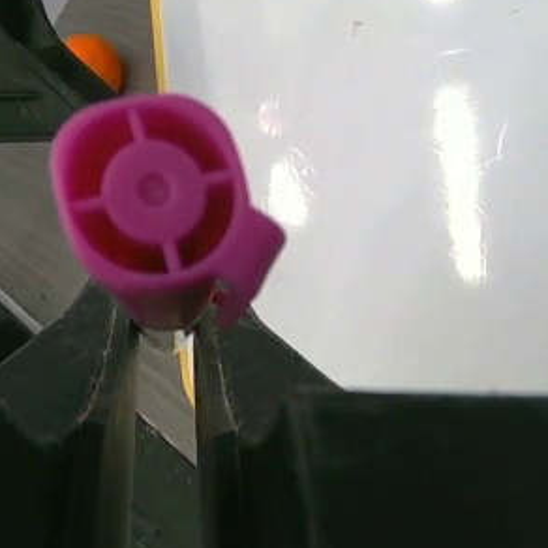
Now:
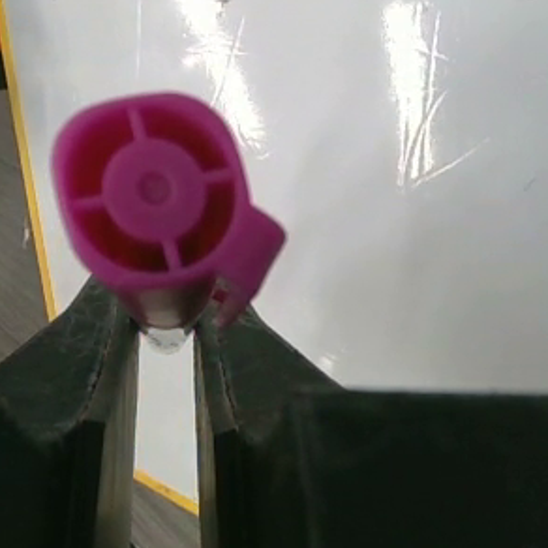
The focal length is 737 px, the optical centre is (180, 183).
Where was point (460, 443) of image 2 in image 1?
on the gripper
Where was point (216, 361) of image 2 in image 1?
on the gripper
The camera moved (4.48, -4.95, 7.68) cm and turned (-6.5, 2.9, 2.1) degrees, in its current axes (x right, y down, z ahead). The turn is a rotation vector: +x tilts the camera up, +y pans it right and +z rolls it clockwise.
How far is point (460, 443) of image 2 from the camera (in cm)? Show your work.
Match in image 1: it moves with the camera, so can't triangulate
Depth ≈ 3.3 cm
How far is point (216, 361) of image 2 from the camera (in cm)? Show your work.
Match in image 1: it moves with the camera, so can't triangulate
Depth ≈ 9.0 cm
